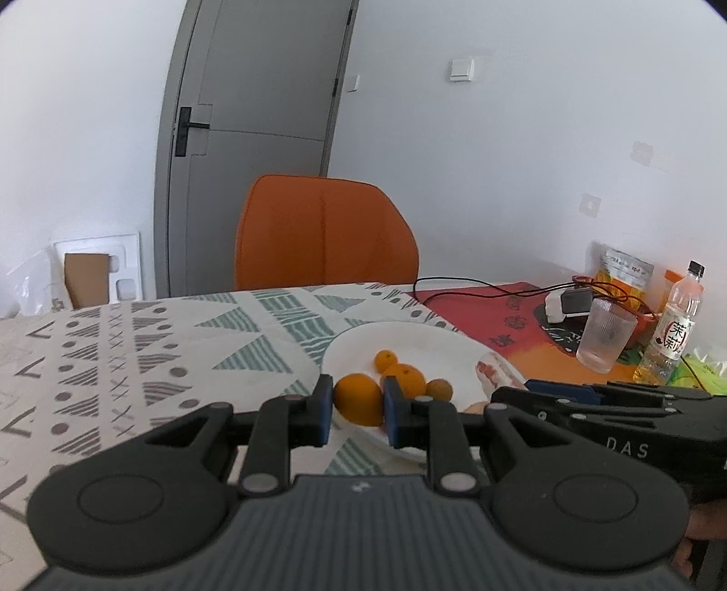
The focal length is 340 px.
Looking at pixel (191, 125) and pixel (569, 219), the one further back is pixel (191, 125).
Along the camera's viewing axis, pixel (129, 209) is 1.23 m out.
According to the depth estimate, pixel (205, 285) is 1.58 m from the camera.
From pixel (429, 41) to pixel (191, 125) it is 1.07 m.
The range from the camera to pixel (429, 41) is 1.00 m.
